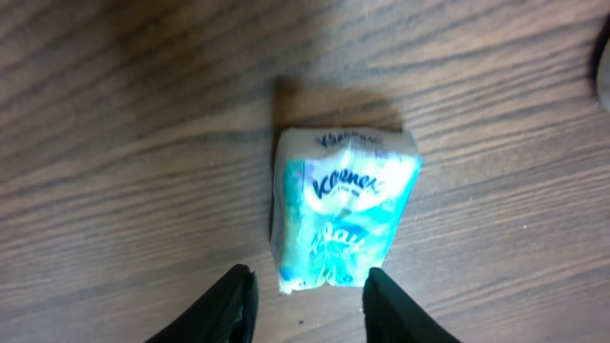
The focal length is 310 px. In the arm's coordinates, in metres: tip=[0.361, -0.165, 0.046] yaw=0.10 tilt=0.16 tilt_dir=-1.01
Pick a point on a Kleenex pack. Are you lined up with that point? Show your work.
Kleenex pack: pixel (346, 168)
Spot straight below the gripper: (298, 225)
Offset right in the picture ≈ 0.016 m
Offset up in the picture ≈ 0.023 m
Picture right, in the arm's axes = (cos(yaw), sin(yaw)) = (cos(0.10), sin(0.10)) = (0.995, 0.100)
Picture up, in the arm's axes = (-sin(yaw), cos(yaw)) = (-0.100, 0.995)
Move = offset right * picture right + offset up * picture up = 0.016 * (0.995, 0.100) + 0.023 * (-0.100, 0.995) = (0.014, 0.024) m
Goal = tip + move = (0.361, -0.165) + (0.014, 0.024) = (0.375, -0.141) m
Length of the move = sqrt(0.014^2 + 0.024^2) = 0.028 m
Lined up (within 0.02 m)? 0.028 >= 0.02, so no
